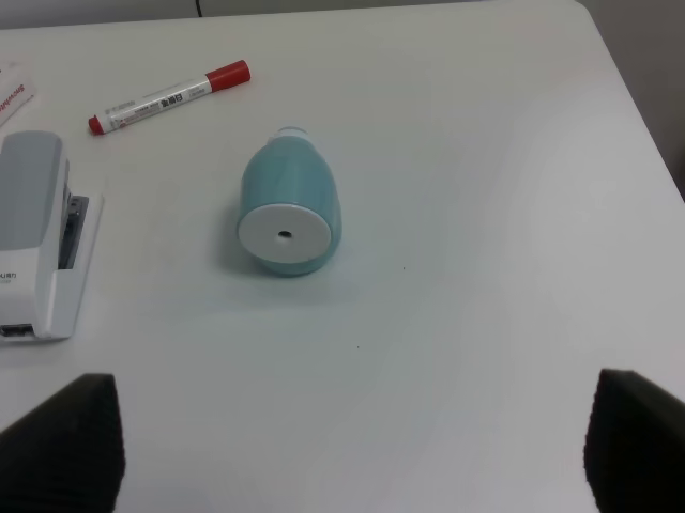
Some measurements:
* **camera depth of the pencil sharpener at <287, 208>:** 0.391 m.
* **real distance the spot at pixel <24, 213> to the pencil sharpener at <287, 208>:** 0.167 m.
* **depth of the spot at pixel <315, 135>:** 0.554 m.
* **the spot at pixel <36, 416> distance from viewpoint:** 0.099 m.
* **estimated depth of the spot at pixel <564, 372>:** 0.417 m.
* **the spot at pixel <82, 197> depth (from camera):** 0.497 m.
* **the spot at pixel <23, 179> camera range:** 0.422 m.
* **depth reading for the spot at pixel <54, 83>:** 0.596 m.
